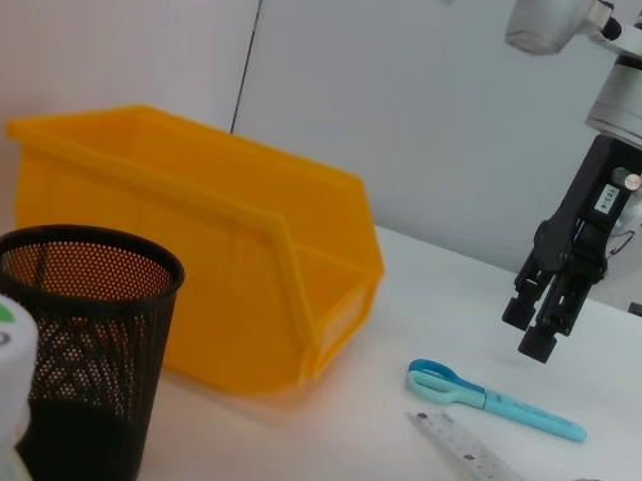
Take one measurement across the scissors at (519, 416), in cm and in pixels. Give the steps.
Actual size ~ 12.3 cm
Edge pixels: (408, 372), (582, 442)
Size in pixels = sqrt((582 - 408)**2 + (442 - 372)**2) = 188 px
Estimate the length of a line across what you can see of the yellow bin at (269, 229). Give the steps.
Actual size ~ 23.7 cm
Edge pixels: (17, 192), (369, 310)
Size in pixels = sqrt((369 - 17)**2 + (310 - 192)**2) = 371 px
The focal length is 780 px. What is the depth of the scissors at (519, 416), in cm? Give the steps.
Distance = focal length * actual size / size in pixels = 780 * 12.3 / 188 = 51.0 cm
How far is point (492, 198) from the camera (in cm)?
86.4
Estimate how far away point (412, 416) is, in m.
0.503
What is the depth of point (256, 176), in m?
0.565
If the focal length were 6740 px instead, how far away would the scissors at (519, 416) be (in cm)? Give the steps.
Distance = focal length * actual size / size in pixels = 6740 * 12.3 / 188 = 441.0 cm
